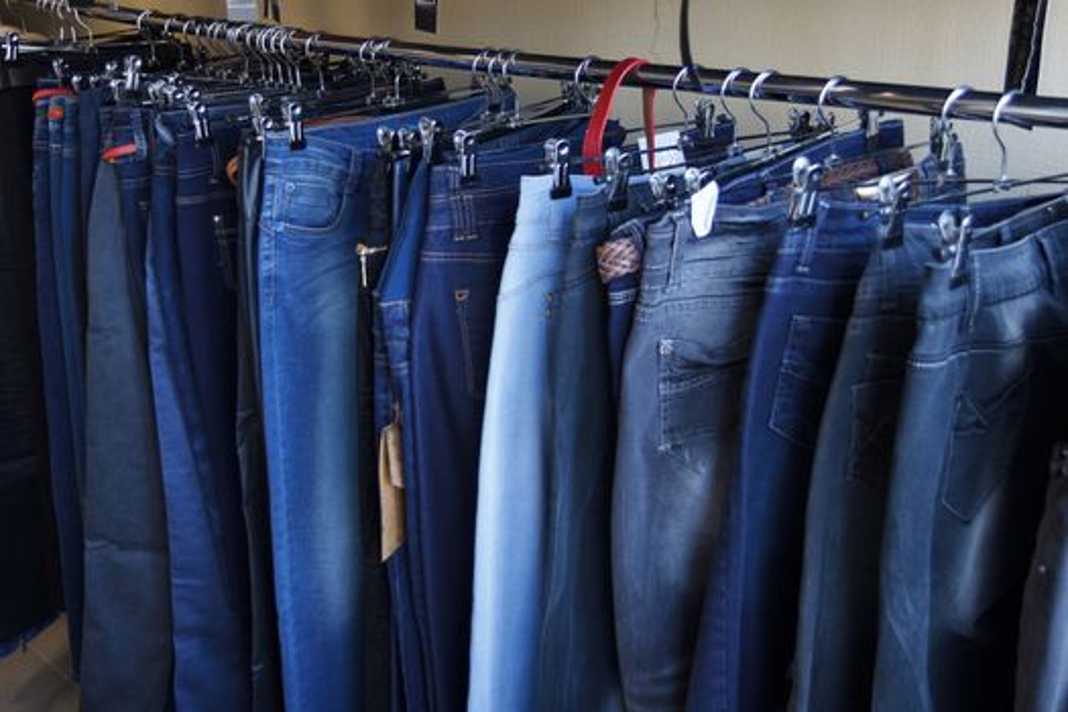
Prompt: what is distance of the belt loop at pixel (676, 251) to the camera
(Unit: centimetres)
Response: Roughly 129.3 centimetres

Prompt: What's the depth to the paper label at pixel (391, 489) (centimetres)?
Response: Roughly 165.4 centimetres

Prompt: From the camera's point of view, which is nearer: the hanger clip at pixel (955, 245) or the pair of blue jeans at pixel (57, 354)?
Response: The hanger clip

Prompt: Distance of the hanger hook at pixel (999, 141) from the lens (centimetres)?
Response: Roughly 132.4 centimetres

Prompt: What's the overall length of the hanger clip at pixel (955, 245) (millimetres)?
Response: Roughly 57 millimetres

